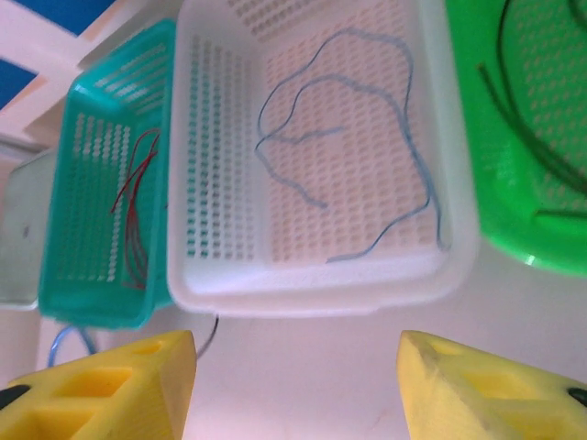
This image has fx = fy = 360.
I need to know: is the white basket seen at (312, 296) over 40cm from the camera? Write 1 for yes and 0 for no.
0
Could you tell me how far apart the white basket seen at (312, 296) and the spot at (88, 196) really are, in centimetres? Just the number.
44.4
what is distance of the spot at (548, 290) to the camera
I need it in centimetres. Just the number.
25.4
